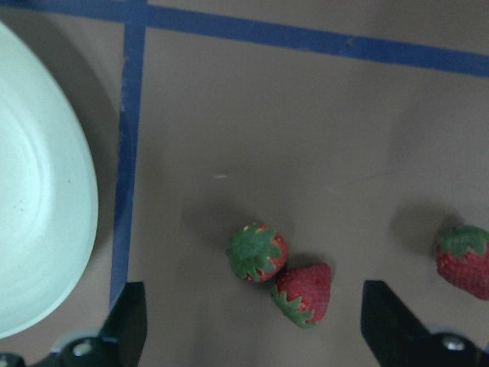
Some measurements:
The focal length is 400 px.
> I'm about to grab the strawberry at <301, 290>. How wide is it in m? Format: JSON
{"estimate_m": 0.029}
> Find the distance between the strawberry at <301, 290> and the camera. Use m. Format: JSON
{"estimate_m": 0.205}
